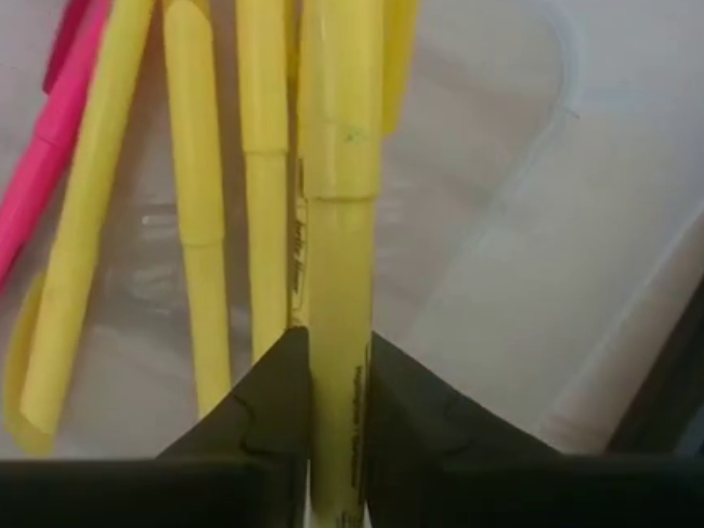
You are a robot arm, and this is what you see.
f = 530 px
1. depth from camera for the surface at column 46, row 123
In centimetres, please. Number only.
12.2
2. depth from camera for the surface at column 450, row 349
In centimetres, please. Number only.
16.9
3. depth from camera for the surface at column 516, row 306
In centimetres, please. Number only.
17.0
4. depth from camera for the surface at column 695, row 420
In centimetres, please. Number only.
16.9
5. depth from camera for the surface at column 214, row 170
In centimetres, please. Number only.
13.2
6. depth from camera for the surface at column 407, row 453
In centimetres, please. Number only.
7.3
